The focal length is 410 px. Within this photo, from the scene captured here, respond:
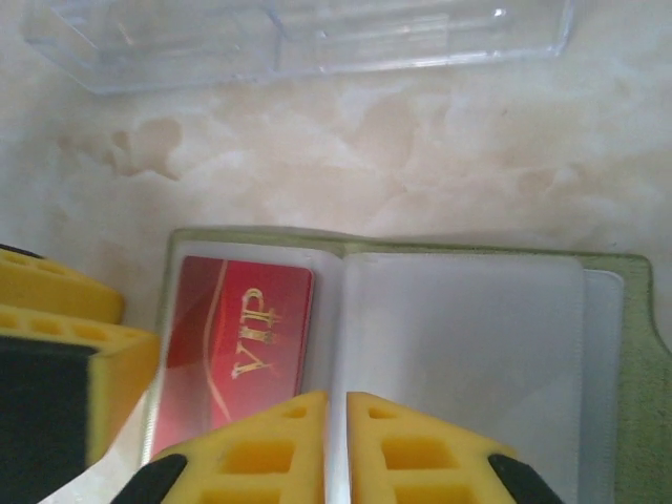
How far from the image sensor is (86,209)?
18.6 cm

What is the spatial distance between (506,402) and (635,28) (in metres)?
0.111

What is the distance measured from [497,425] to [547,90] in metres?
0.099

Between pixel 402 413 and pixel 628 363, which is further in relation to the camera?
pixel 628 363

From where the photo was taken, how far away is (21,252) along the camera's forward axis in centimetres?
15.9

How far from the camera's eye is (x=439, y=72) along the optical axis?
134 millimetres

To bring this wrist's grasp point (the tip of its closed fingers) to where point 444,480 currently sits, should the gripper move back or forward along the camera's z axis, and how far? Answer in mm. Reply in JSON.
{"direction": "back", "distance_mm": 36}

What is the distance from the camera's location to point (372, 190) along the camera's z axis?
0.138 metres

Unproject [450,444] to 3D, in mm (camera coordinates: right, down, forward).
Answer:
(19, 31, 67)

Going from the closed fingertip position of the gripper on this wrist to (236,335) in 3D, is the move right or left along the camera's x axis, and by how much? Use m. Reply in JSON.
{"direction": "left", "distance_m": 0.034}

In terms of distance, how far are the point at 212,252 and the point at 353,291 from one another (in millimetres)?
56

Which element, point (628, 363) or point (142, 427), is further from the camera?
point (142, 427)

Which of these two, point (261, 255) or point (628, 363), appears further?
point (261, 255)

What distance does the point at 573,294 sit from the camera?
113mm

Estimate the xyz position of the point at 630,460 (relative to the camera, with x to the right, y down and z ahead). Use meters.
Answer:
(0.074, 0.052, 0.103)

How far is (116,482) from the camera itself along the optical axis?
0.161 metres

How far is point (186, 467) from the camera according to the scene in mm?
60

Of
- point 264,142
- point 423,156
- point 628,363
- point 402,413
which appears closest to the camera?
point 402,413

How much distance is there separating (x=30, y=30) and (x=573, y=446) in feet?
0.991

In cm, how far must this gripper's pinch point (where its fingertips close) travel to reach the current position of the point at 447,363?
4.3

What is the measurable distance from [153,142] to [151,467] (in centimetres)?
14.9

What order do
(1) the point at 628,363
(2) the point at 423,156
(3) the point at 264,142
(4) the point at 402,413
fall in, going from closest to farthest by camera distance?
(4) the point at 402,413, (1) the point at 628,363, (2) the point at 423,156, (3) the point at 264,142

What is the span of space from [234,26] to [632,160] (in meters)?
0.150

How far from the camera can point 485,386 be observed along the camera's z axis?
0.117 metres

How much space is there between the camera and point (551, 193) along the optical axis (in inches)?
4.64

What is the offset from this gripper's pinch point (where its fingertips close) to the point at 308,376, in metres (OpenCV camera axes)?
(-0.009, 0.002, 0.035)

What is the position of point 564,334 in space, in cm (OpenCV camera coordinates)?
(6.2, 2.1, 11.2)
